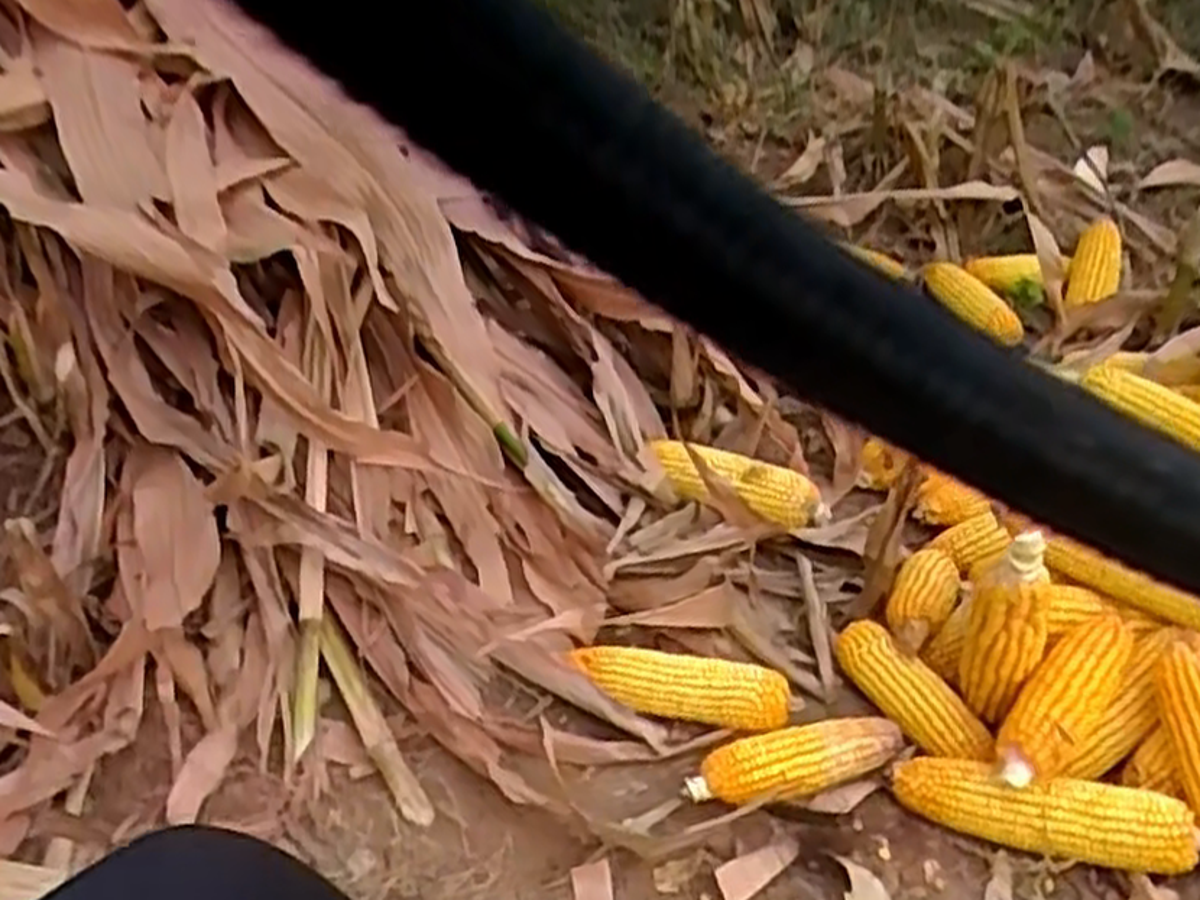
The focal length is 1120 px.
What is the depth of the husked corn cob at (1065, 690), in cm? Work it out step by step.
Opposite edges: (1121, 619), (1004, 782)
Actual size ≈ 15.5 cm
Size in pixels = √((1121 − 1004)² + (782 − 619)²) = 201 px
Distance = focal length × actual size ÷ size in pixels = 1120 × 15.5 ÷ 201 = 86.4 cm
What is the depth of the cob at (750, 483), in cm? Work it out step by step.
Opposite edges: (654, 456), (829, 511)
Actual size ≈ 18.7 cm
Size in pixels = √((829 − 654)² + (511 − 456)²) = 183 px
Distance = focal length × actual size ÷ size in pixels = 1120 × 18.7 ÷ 183 = 114.4 cm
